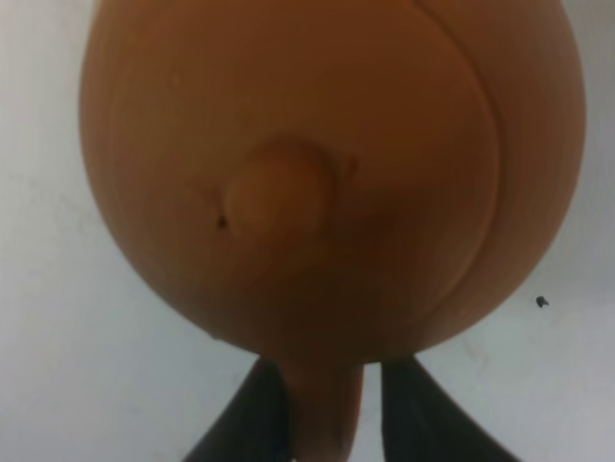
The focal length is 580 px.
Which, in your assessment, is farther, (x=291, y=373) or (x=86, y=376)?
(x=86, y=376)

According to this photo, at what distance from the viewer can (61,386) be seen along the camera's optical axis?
7.28 inches

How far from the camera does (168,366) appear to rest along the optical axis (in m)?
0.176

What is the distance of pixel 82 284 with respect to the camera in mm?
169

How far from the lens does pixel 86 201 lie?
0.158 meters

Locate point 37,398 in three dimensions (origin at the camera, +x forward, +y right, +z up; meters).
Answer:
(0.188, -0.086, -0.053)

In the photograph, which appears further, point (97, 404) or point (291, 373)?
point (97, 404)

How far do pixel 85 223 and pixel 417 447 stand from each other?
114 mm

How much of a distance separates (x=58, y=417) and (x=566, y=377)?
15.6 cm

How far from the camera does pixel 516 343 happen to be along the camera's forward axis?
15.9 cm

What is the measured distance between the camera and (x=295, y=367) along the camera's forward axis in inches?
4.34

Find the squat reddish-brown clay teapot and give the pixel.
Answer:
(327, 164)

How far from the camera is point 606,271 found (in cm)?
14.7

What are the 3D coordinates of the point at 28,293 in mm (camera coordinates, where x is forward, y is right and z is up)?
(172, -82, -17)

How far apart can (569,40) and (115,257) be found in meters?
0.126

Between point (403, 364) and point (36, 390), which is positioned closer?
point (403, 364)

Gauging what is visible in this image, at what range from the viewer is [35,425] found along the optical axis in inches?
7.60

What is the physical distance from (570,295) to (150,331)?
0.384 ft
